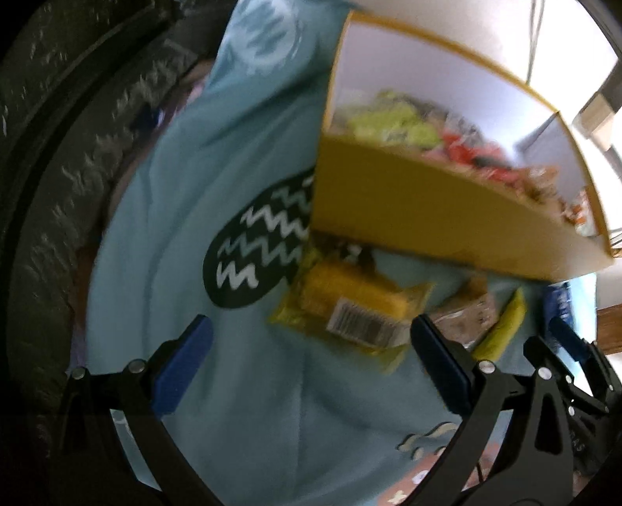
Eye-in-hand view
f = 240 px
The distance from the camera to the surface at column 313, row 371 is 17 centimeters.
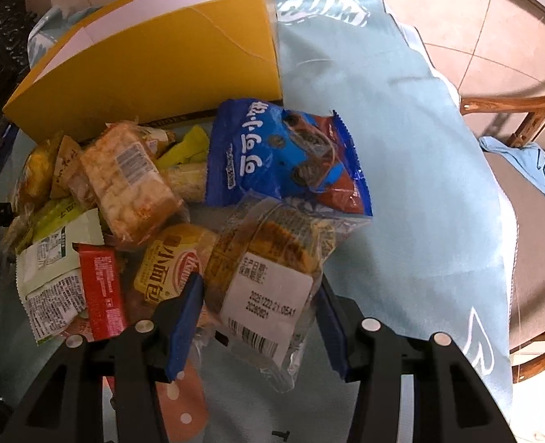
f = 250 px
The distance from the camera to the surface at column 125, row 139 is 14 centimeters.
